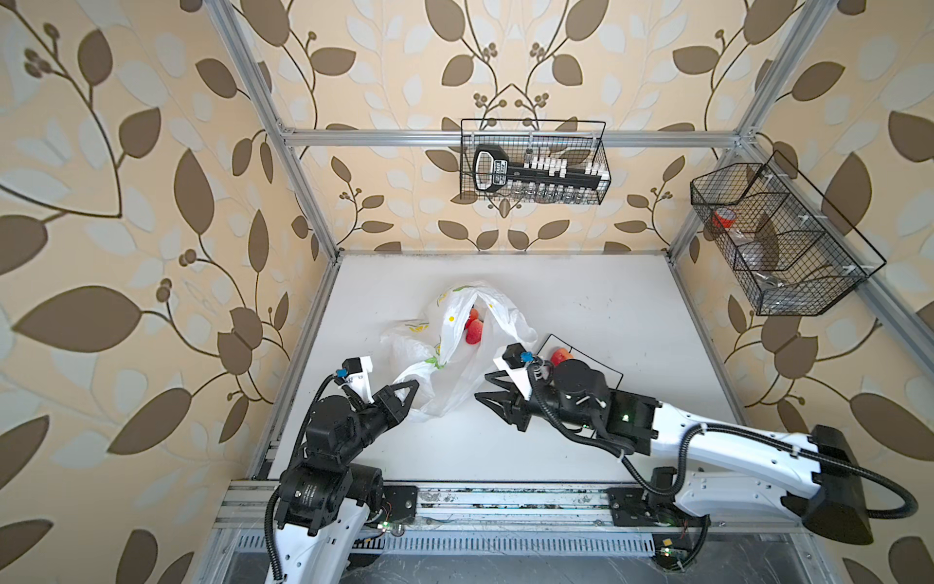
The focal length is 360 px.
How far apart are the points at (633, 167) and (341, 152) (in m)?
0.819
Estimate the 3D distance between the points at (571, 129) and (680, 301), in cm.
62.0
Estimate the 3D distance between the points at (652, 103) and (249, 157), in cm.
98.7
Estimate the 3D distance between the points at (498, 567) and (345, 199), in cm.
102.4
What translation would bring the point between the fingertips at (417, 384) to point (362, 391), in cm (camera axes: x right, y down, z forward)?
-8.5, -0.7, -7.4
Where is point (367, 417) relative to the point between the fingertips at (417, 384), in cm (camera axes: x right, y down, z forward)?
-6.6, 2.8, -10.8
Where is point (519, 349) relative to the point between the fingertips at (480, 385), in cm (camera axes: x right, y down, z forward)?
6.1, -8.3, -9.6
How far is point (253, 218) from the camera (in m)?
0.862
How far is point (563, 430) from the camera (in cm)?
45.7
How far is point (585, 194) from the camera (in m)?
0.885
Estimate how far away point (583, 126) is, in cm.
92.5
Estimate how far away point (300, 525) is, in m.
0.486
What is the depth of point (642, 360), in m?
0.977
